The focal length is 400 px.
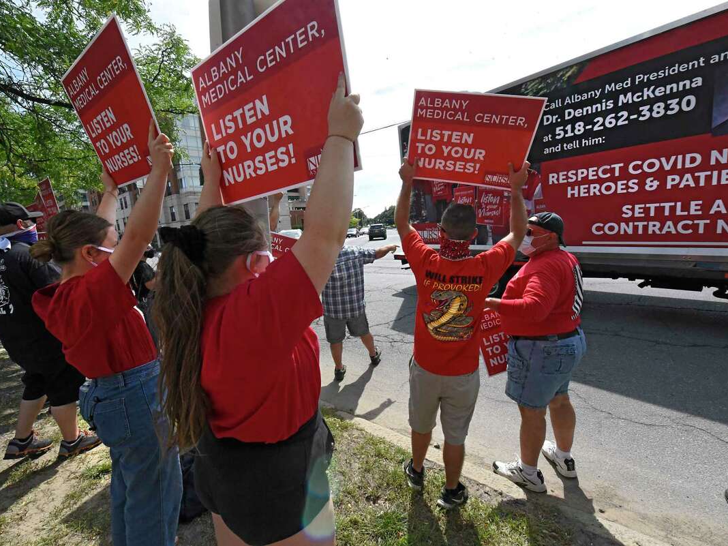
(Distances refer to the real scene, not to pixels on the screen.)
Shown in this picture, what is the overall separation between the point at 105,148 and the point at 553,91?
628cm

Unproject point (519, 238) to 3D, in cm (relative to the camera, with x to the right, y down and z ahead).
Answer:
(99, -22, 259)

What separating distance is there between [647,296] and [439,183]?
4.55m

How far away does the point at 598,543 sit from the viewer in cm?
223

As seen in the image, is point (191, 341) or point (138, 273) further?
point (138, 273)

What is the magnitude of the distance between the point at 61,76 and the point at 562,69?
7.30 meters

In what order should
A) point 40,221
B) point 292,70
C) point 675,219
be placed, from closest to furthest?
point 292,70, point 675,219, point 40,221

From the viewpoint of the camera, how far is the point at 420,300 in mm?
2593

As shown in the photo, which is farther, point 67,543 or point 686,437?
point 686,437

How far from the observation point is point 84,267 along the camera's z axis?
1790 mm

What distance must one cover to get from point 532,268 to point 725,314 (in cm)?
591

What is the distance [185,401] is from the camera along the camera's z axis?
1.15 meters

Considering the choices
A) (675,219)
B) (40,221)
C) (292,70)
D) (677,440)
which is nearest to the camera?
(292,70)

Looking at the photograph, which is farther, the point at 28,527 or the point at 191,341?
the point at 28,527

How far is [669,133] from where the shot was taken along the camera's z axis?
17.0 feet

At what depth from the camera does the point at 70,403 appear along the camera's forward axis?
3282mm

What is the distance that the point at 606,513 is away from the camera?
264cm

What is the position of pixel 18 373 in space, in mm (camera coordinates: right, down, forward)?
(-5075, 1469, 5619)

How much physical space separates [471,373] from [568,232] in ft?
15.9

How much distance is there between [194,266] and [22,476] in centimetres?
349

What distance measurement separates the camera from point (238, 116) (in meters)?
1.91

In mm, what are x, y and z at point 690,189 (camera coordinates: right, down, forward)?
(4075, -1040, 5131)

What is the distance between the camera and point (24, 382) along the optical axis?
3319 mm
